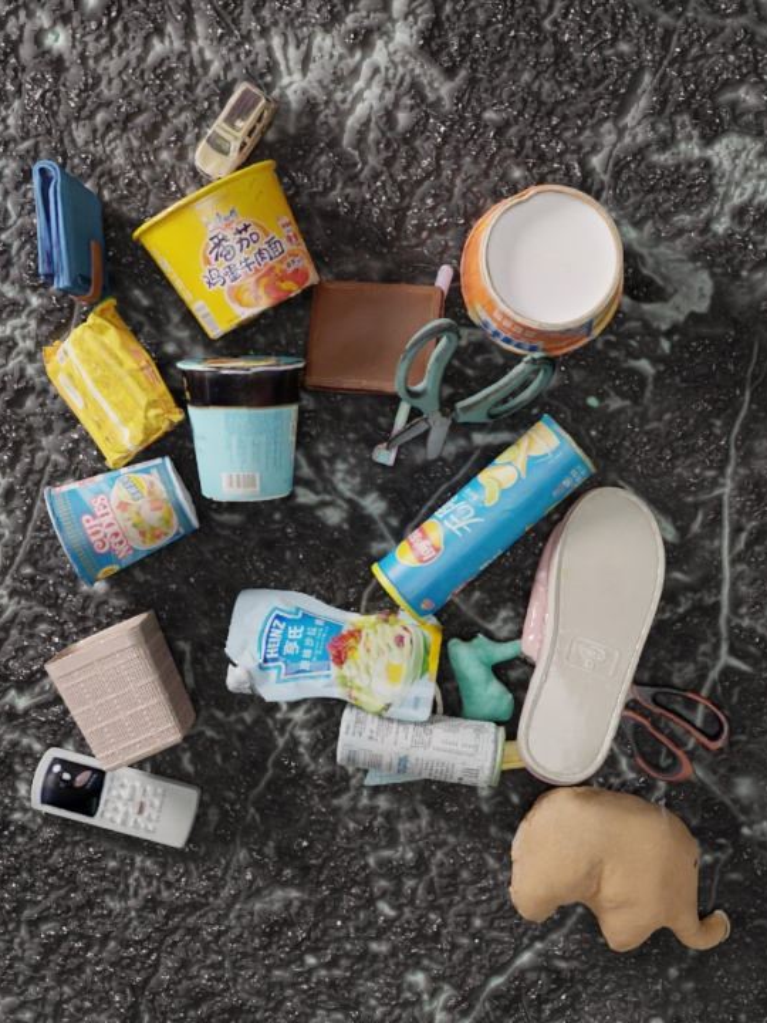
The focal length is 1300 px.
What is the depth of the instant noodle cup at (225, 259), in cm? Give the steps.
Edge pixels: (134, 238), (274, 162)
Physical size ~ 13.8 cm
Apparent size = sqrt((274 - 134)**2 + (238 - 162)**2) = 159 px
Depth = focal length * physical size / apparent size = 1300 * 13.8 / 159 = 112.8 cm
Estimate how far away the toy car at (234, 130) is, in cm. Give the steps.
Edge pixels: (262, 91), (206, 176)
Physical size ~ 9.0 cm
Apparent size = sqrt((262 - 206)**2 + (176 - 91)**2) = 102 px
Depth = focal length * physical size / apparent size = 1300 * 9.0 / 102 = 114.7 cm
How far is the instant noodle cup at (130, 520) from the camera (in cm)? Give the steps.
Edge pixels: (59, 542), (183, 480)
Physical size ~ 12.2 cm
Apparent size = sqrt((183 - 59)**2 + (542 - 480)**2) = 139 px
Depth = focal length * physical size / apparent size = 1300 * 12.2 / 139 = 114.1 cm
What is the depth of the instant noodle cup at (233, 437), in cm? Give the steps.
Edge pixels: (240, 356), (240, 501)
Physical size ~ 12.7 cm
Apparent size = 501 - 356 = 145 px
Depth = focal length * physical size / apparent size = 1300 * 12.7 / 145 = 113.9 cm
